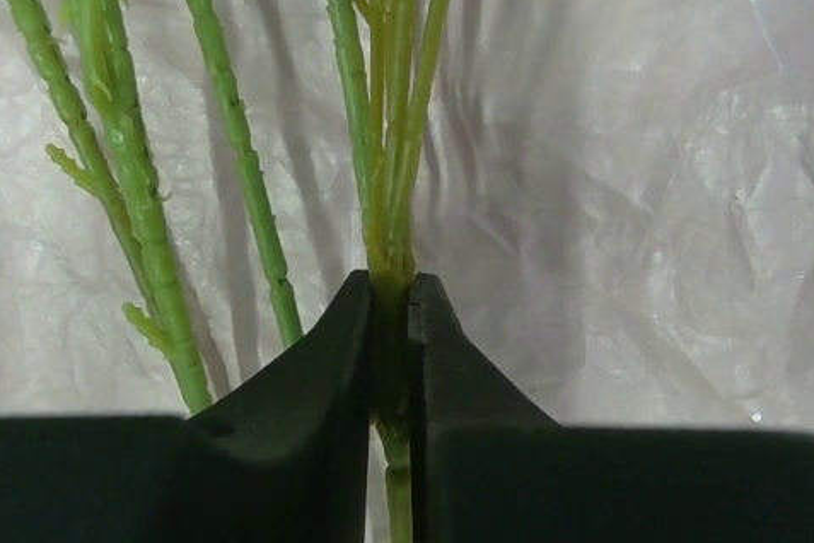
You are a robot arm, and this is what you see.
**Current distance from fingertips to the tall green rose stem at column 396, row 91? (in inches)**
It measures 1.6 in.

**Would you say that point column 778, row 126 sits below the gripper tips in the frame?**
No.

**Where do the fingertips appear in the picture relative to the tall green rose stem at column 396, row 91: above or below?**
The fingertips appear below the tall green rose stem at column 396, row 91 in the picture.

